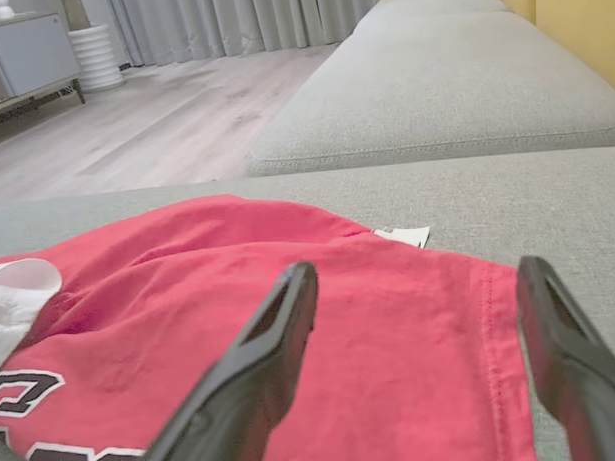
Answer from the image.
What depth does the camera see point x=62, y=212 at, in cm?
51.6 cm.
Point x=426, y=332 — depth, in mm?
219 mm.
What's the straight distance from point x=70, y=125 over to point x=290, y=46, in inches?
70.1 in.
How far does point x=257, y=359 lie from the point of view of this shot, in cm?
8.6 cm.
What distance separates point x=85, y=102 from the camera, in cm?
321.2 cm.
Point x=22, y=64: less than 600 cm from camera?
Yes.
